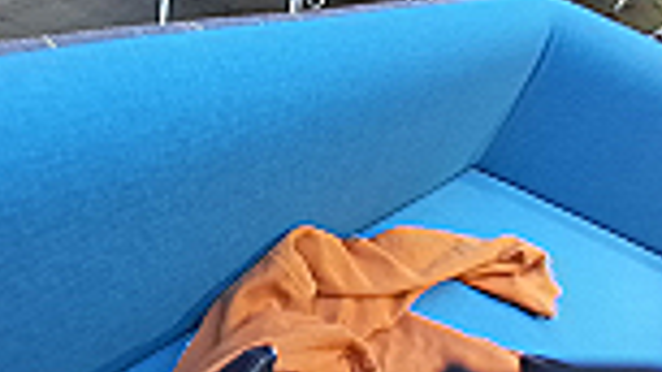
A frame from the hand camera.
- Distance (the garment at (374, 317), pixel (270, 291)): 14.3 cm
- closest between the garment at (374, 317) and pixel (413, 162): the garment at (374, 317)
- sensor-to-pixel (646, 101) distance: 71.4 cm
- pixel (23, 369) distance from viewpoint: 31.8 cm
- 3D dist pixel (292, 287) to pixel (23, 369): 25.8 cm
